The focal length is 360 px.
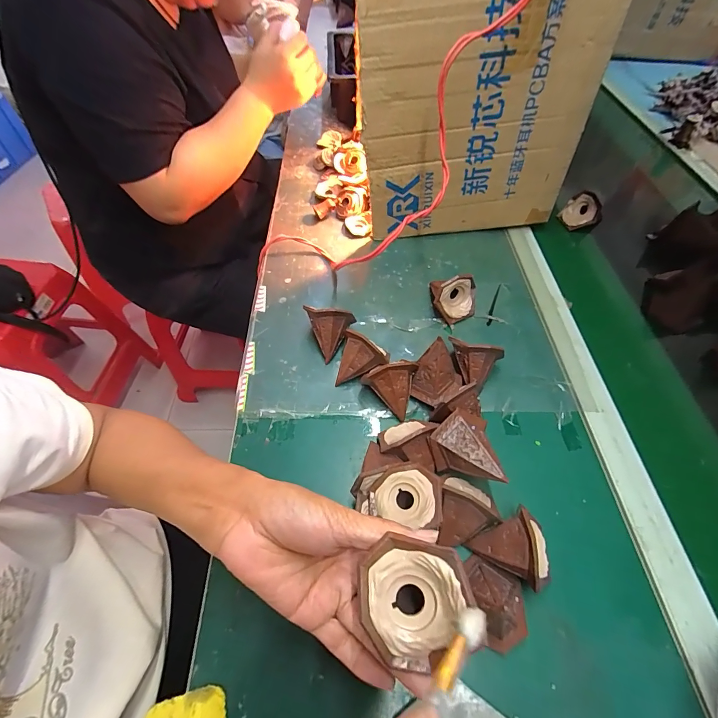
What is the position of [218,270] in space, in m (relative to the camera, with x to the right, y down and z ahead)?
(-0.281, -0.177, 0.722)

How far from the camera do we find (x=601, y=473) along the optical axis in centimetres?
38.2

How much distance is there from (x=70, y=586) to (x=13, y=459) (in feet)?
0.543

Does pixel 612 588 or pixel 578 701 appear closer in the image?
pixel 578 701

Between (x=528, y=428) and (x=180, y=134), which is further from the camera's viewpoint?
(x=180, y=134)

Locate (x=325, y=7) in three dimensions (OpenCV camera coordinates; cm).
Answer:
(-13.1, -137.3, 140.6)

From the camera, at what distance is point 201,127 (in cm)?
55.2

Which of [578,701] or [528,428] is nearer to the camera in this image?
[578,701]

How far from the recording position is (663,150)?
0.807m

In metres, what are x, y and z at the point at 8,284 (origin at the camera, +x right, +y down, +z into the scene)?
(-0.817, -0.173, 0.839)

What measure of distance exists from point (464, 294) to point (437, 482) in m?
0.281

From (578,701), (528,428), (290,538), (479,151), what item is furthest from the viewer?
(479,151)

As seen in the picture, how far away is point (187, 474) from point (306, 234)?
447 millimetres

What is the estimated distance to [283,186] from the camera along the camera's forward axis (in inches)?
27.68

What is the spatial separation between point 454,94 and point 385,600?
21.34 inches

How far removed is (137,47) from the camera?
1.568ft

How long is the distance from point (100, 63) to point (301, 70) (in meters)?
0.279

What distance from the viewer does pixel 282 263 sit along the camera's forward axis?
564 mm

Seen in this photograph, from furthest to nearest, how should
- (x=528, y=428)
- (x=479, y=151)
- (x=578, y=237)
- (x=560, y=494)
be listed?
1. (x=578, y=237)
2. (x=479, y=151)
3. (x=528, y=428)
4. (x=560, y=494)

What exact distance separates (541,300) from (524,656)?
42.3cm

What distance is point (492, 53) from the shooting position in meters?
0.425

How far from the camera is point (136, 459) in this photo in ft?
0.995

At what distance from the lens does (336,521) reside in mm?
215
